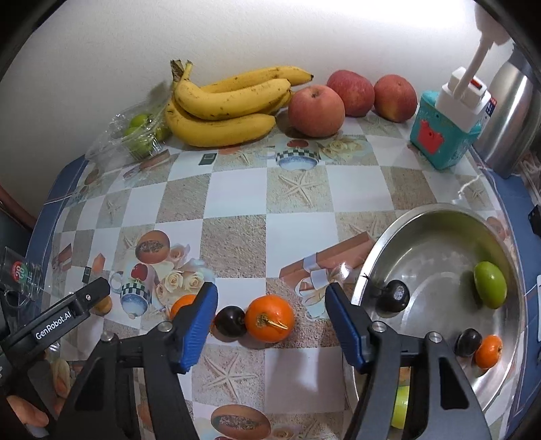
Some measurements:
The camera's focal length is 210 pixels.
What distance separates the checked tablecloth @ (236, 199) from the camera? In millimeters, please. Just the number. 218
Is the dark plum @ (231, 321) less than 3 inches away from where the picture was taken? No.
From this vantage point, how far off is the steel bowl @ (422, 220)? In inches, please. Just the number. 6.0
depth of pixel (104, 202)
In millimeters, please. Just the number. 259
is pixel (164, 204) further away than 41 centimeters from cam No.
